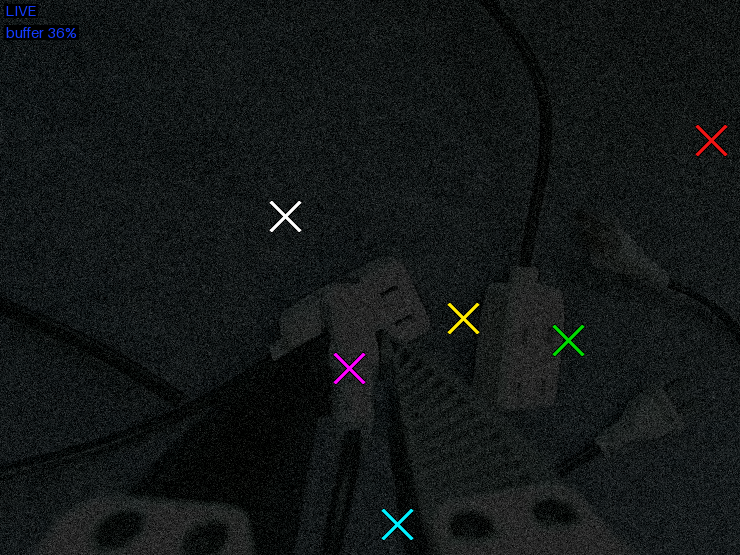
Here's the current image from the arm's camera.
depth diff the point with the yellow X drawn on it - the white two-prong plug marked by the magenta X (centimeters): 10.1
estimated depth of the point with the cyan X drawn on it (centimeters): 22.2
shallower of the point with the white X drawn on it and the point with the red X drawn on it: point with the white X drawn on it
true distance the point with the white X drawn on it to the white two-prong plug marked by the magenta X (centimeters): 9.3
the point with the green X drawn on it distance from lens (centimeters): 24.0
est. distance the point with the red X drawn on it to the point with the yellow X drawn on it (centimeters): 15.6
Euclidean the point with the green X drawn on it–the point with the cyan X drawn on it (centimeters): 11.1
